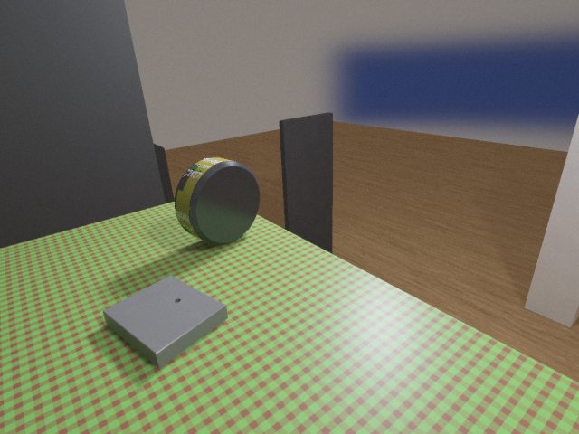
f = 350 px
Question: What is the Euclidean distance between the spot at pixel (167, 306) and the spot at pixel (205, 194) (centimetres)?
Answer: around 11 centimetres

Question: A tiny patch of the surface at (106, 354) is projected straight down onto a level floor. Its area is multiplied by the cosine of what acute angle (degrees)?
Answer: around 0 deg

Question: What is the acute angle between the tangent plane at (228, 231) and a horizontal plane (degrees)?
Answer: around 90 deg

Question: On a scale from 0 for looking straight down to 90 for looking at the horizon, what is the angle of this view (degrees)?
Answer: around 66 deg

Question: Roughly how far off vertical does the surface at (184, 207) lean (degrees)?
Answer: around 11 deg

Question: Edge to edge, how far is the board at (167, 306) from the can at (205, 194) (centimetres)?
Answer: around 5 centimetres

